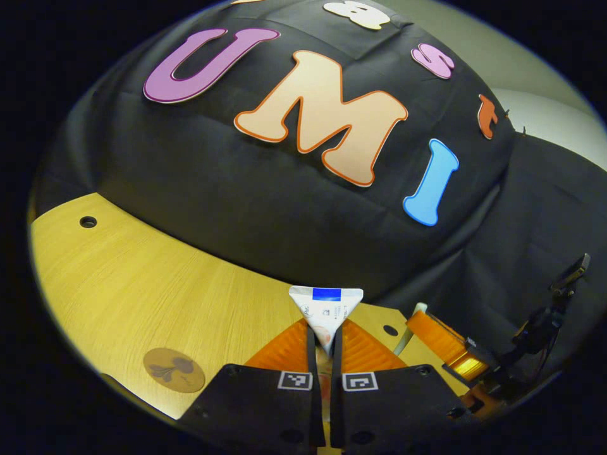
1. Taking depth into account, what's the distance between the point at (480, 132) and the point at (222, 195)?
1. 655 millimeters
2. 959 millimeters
2.
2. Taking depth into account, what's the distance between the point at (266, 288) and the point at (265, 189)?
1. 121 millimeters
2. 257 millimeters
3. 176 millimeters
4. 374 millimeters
2.
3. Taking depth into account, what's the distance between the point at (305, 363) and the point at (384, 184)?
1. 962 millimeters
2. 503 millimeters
2.
